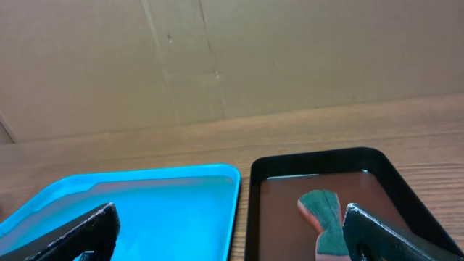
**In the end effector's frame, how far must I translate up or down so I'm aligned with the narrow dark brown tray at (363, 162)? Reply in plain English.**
The up/down offset of the narrow dark brown tray at (363, 162) from the tool axis, in the tool frame, is 118 millimetres down.

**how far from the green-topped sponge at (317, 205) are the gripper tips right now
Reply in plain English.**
The separation between the fingertips and the green-topped sponge at (317, 205) measures 224 millimetres.

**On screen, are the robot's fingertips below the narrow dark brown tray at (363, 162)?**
Yes.

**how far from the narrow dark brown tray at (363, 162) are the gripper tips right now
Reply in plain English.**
The separation between the fingertips and the narrow dark brown tray at (363, 162) measures 323 millimetres.

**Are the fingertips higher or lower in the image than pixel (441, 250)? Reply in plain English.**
The fingertips are higher in the image.

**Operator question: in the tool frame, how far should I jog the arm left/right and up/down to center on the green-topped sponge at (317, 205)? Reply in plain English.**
To center the green-topped sponge at (317, 205) on the tool axis, the gripper moves 106 millimetres right and 130 millimetres down.

